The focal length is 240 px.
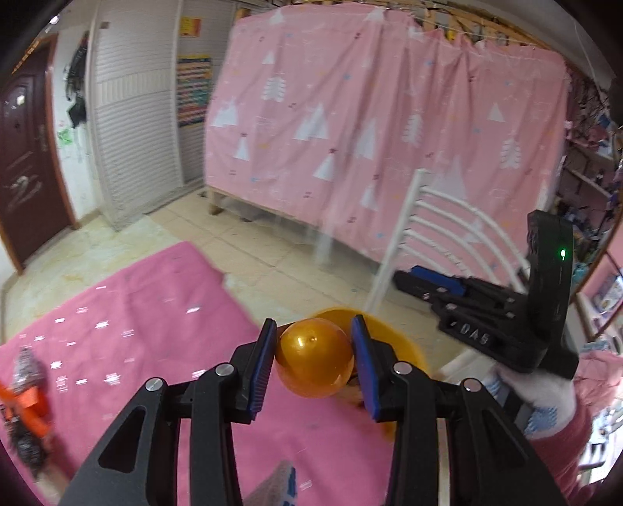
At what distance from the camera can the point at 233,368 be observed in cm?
7.4

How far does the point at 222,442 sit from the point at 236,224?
1733mm

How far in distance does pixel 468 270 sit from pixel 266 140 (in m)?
1.226

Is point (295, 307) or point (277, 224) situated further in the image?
point (277, 224)

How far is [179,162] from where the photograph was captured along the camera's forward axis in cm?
174.5

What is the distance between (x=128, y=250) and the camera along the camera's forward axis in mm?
1335

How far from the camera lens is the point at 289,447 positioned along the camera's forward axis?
149mm

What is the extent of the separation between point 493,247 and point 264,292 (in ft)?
3.546

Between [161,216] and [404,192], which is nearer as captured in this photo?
[404,192]

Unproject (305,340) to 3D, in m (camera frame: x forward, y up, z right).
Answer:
(0.100, -0.032, -0.003)

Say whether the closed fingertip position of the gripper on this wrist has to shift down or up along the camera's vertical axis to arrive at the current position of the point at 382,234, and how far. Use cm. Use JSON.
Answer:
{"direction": "up", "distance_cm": 18.7}

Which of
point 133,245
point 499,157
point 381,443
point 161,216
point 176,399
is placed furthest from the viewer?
point 161,216

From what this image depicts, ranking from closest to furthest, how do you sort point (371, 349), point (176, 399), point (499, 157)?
1. point (176, 399)
2. point (371, 349)
3. point (499, 157)

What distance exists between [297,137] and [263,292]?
844 mm

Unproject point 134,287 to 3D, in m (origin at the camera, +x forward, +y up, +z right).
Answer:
(0.242, -0.028, -0.226)

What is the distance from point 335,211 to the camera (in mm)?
1184

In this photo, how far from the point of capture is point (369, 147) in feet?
3.285

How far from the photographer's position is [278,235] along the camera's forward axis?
1509mm

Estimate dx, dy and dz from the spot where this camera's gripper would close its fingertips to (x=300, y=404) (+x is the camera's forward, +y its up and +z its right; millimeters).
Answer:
(48, -84, -11)

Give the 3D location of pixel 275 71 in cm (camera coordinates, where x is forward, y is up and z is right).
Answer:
(100.1, 108.6, -21.2)

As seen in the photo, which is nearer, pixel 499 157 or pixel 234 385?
pixel 234 385

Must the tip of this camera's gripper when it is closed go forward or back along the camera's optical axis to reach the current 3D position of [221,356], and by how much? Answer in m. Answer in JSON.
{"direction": "forward", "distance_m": 0.072}

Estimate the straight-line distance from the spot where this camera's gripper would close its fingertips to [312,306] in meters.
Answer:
1.088

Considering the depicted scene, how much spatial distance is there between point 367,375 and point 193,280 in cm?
25.3

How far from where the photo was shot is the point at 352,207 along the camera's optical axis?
113.8 cm

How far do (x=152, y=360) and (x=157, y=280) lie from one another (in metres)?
0.113

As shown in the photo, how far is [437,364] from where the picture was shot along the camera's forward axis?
101.3 centimetres
